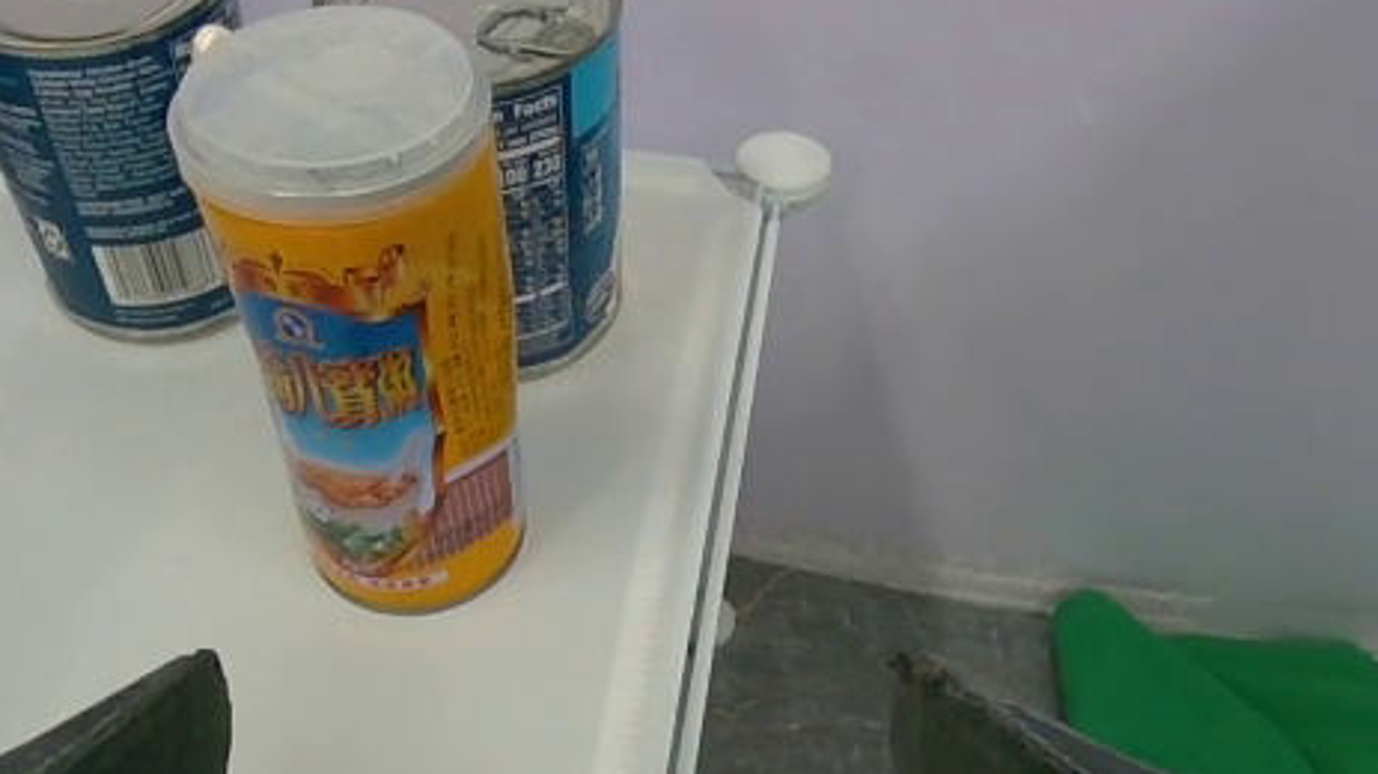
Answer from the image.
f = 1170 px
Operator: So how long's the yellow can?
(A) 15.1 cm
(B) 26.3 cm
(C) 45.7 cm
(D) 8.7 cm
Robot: A
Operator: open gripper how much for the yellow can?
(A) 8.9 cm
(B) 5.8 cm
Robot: B
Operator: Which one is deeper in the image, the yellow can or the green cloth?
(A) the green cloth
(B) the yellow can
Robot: A
